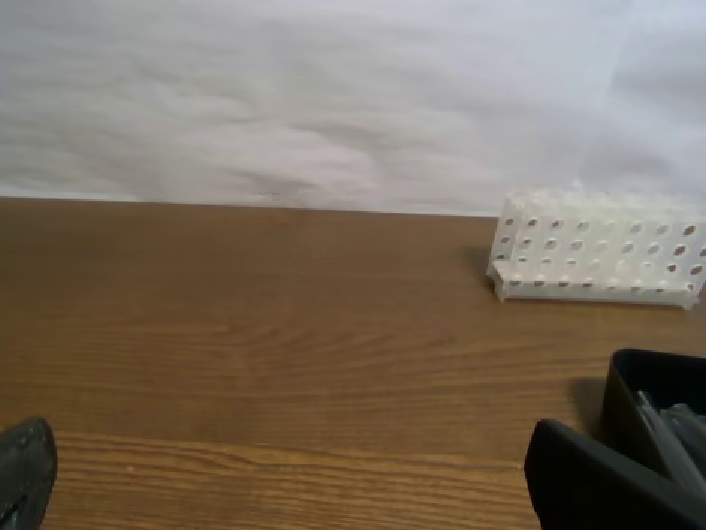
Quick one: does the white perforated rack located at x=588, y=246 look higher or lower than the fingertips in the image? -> higher
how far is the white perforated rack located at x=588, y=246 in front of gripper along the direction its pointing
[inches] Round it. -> 13 in
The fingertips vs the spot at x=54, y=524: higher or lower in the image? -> higher
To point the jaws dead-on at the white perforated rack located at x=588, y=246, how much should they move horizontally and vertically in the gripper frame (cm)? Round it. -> right by 26 cm, then down by 10 cm
